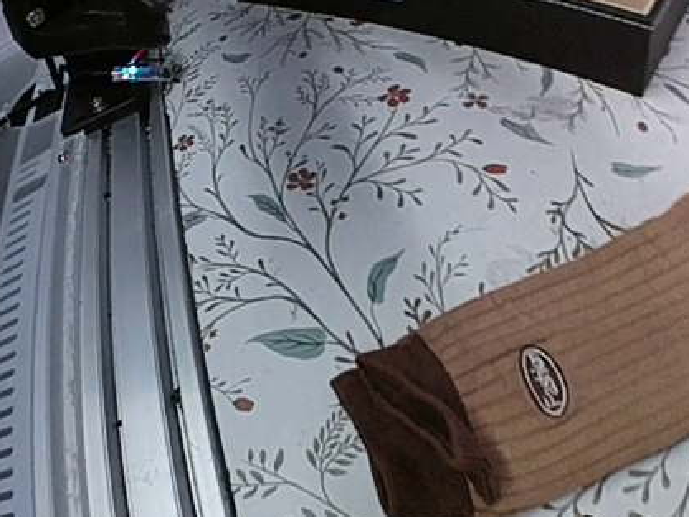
Input: Which has the lower depth value, the surface at (104, 182) or the surface at (468, 441)?
(a) the surface at (468, 441) (b) the surface at (104, 182)
Output: a
Input: Tell me the distance from the viewpoint to the surface at (410, 63).
(a) 20.3 cm (b) 32.8 cm (c) 12.6 cm (d) 52.9 cm
Output: b
Input: So which is further, the surface at (441, 166) or the surface at (660, 225)?
(a) the surface at (441, 166) (b) the surface at (660, 225)
Output: a
Input: Give the depth of the surface at (359, 516) relative to the camera.
(a) 10.6 cm (b) 3.9 cm (c) 17.6 cm (d) 6.4 cm
Output: c
Input: Let me know the depth of the surface at (400, 453).
(a) 4.1 cm (b) 18.0 cm (c) 8.6 cm
Output: b
Input: Let me check the distance from the surface at (468, 441) to the surface at (441, 166).
(a) 6.8 cm (b) 1.4 cm (c) 14.9 cm (d) 3.1 cm
Output: c
